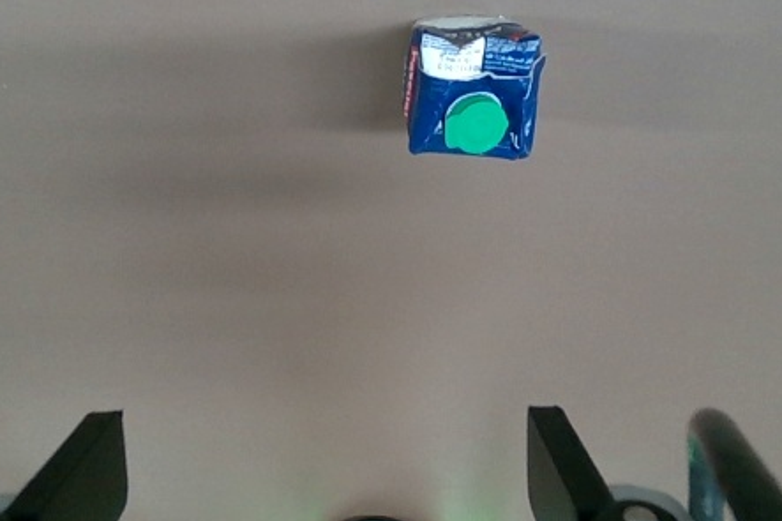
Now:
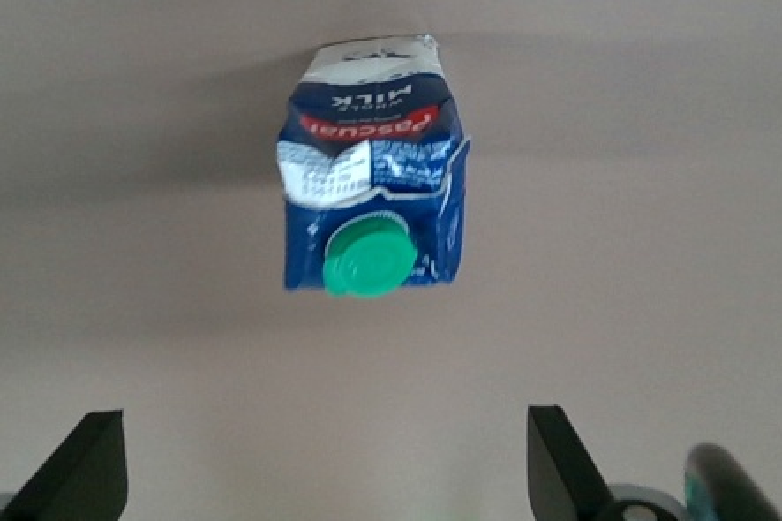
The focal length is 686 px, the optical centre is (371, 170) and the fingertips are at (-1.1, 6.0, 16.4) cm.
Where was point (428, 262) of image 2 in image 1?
[512, 137]
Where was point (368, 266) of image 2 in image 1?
[475, 127]
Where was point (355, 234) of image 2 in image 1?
[469, 102]
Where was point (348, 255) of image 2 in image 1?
[464, 115]
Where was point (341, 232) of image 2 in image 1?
[458, 102]
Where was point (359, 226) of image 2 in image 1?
[471, 99]
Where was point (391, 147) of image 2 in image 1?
[498, 42]
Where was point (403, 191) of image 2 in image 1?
[504, 74]
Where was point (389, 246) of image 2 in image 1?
[490, 114]
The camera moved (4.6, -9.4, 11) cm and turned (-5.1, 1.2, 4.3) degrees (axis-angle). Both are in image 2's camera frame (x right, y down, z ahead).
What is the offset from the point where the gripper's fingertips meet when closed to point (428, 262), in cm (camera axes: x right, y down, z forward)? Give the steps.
Match in image 1: (512, 137)
Lens distortion: small
With the camera's turn undone = (512, 137) rotated by (5.1, -1.2, -4.3) degrees = (493, 66)
Parallax in y = 66 − 262 = -196 px
Pixels from centre = 66 − 170 = -104 px
Depth = (focal length × move down − pixels from centre × move ahead) ÷ parallax = (686 × (-9.4) − (-104) × 11) ÷ (-196) = (-6448.4 − (-1144)) ÷ (-196) = -5304.4 ÷ (-196) = 27.1 cm
Right of the camera = (x − centre x) × depth ÷ focal length = (428 − 371) × 27.1 ÷ 686 = 2.3 cm
Down from the camera = (y − centre y) × depth ÷ focal length = (262 − 170) × 27.1 ÷ 686 = 3.6 cm
Offset = (right, down, depth) − fingertips = (2.3, 3.6, 27.1) − (-1.1, 6.0, 16.4) = (3.4, -2.4, 10.7) cm
Between the fingers? no
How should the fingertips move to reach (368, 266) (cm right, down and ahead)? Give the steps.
Match in image 1: (475, 127)
Lens distortion: small
With the camera's turn undone = (475, 127) rotated by (5.1, -1.2, -4.3) degrees = (455, 58)
Parallax in y = 58 − 266 = -208 px
Pixels from centre = 58 − 170 = -112 px
Depth = (focal length × move down − pixels from centre × move ahead) ÷ parallax = (686 × (-9.4) − (-112) × 11) ÷ (-208) = (-6448.4 − (-1232)) ÷ (-208) = -5216.4 ÷ (-208) = 25.1 cm
Right of the camera = (x − centre x) × depth ÷ focal length = (368 − 371) × 25.1 ÷ 686 = -0.1 cm
Down from the camera = (y − centre y) × depth ÷ focal length = (266 − 170) × 25.1 ÷ 686 = 3.5 cm
Offset = (right, down, depth) − fingertips = (-0.1, 3.5, 25.1) − (-1.1, 6.0, 16.4) = (1.0, -2.5, 8.7) cm
Between the fingers? no
